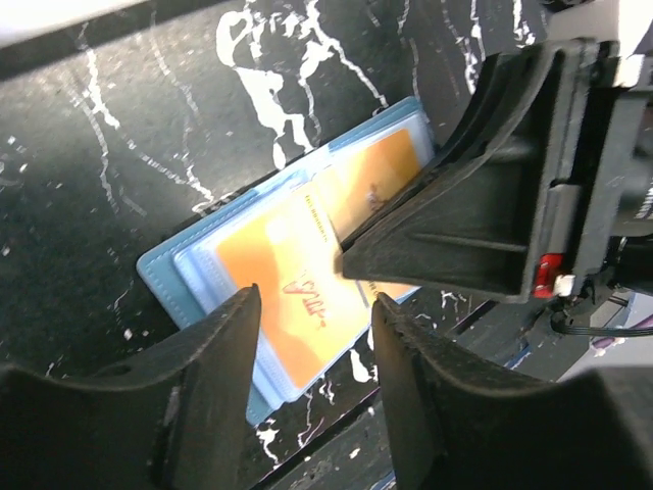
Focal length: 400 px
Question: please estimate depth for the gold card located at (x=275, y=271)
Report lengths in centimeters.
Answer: 18.1 cm.

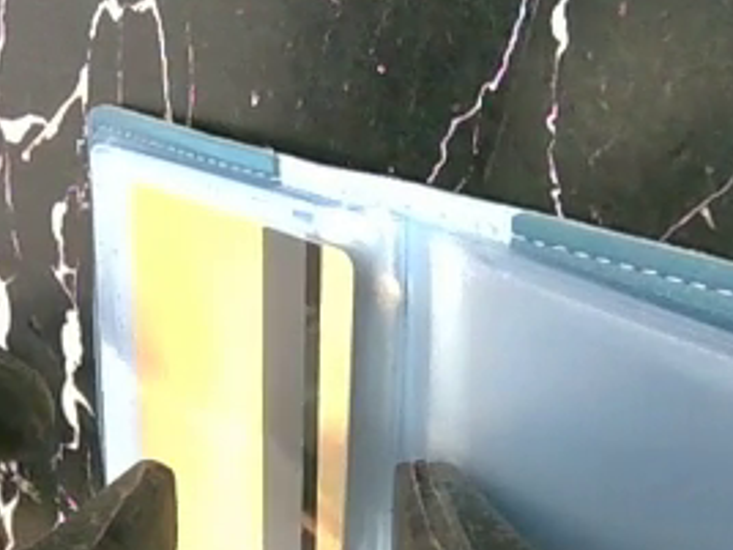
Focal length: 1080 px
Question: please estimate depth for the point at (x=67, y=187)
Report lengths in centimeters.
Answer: 21.8 cm.

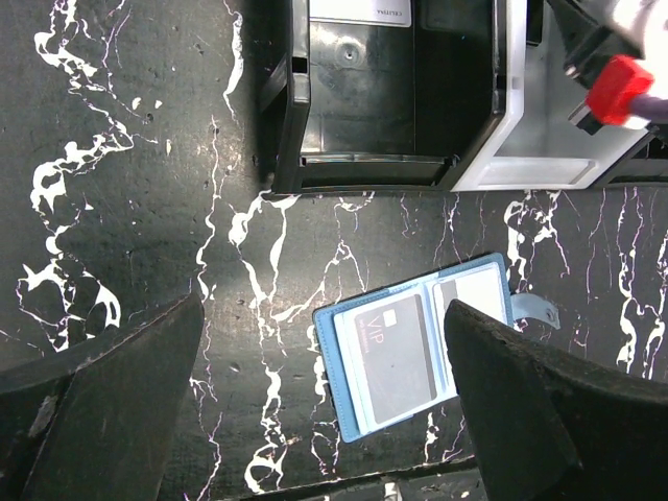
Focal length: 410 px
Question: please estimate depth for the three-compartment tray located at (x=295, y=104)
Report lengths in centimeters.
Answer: 18.4 cm.

